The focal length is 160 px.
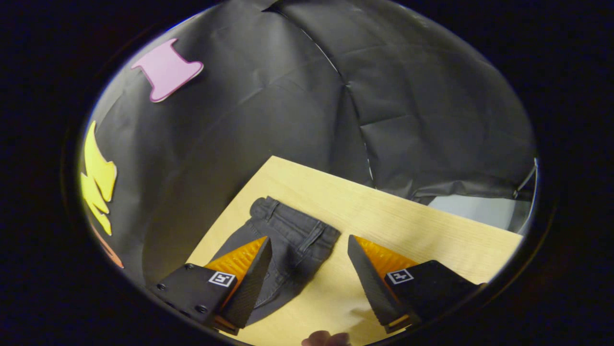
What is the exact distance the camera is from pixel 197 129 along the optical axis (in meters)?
0.303

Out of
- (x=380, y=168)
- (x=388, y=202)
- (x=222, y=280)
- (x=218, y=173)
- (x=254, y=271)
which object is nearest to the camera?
(x=222, y=280)

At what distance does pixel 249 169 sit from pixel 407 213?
0.404m

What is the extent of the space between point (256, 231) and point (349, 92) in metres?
0.616

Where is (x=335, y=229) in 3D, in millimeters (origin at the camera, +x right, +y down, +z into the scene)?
(32, 71, 171)

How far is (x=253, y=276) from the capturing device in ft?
0.264

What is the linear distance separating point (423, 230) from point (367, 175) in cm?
72.4

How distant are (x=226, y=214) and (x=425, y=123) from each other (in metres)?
0.805

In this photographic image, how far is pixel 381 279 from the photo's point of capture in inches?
2.59

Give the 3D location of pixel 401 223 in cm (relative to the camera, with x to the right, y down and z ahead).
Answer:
(10.1, 5.8, 14.0)

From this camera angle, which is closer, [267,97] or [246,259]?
[246,259]

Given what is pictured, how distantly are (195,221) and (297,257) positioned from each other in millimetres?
349

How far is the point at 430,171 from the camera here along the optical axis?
664 mm

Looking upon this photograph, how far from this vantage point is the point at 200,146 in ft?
1.046

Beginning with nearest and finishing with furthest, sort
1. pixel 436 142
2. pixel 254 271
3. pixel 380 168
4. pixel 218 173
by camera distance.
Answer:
pixel 254 271, pixel 218 173, pixel 436 142, pixel 380 168

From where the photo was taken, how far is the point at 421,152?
604mm

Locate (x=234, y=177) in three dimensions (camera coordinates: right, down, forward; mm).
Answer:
(-207, 1, 401)

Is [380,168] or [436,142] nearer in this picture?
[436,142]

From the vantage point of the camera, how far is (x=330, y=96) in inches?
19.30

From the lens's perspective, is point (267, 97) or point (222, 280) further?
point (267, 97)

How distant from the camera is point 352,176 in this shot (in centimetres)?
73.1

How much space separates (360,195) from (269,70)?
483mm

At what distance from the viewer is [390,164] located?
2.376 feet
